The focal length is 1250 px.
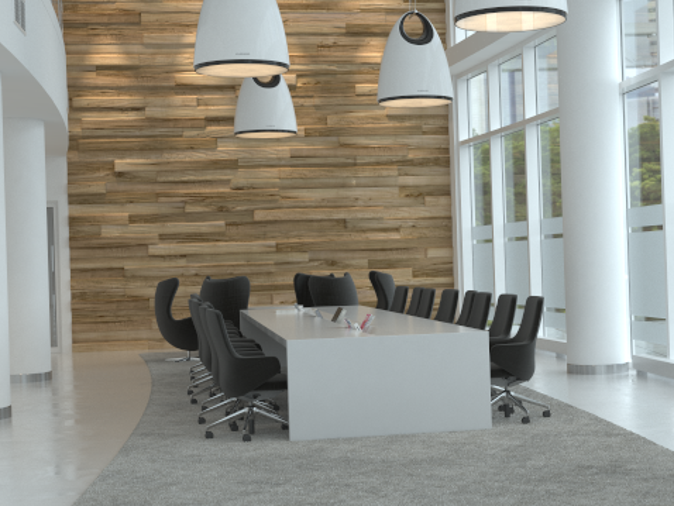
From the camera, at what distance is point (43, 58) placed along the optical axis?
41.4 feet

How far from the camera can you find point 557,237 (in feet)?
54.4

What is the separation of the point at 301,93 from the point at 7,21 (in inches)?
404

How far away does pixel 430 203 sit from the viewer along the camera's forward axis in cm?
2058

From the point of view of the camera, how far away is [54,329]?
20.2 meters

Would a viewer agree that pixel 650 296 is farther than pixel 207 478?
Yes

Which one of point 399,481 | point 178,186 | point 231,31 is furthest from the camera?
point 178,186

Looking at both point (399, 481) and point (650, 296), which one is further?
point (650, 296)

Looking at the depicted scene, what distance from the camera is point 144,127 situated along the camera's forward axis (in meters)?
20.2

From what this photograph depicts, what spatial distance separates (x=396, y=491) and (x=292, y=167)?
13.8 metres

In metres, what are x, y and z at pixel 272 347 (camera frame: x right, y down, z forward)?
(-0.78, 1.17, 15.55)

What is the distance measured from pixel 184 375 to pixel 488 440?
22.5 feet

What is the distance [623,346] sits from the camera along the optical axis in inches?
525

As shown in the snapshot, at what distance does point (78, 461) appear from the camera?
8605mm

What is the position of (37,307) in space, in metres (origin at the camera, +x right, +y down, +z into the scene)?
(-3.50, 0.64, 15.00)

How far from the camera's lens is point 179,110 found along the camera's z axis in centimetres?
2022

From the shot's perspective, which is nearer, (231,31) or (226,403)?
(226,403)

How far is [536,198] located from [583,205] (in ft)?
13.2

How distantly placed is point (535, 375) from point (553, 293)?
3.62m

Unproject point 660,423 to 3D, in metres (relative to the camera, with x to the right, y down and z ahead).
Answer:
(2.43, 1.28, 9.25)

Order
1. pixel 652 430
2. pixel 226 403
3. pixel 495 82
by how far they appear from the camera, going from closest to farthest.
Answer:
1. pixel 652 430
2. pixel 226 403
3. pixel 495 82

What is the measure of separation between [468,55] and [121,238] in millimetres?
6214

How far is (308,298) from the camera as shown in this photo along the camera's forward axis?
62.0 ft
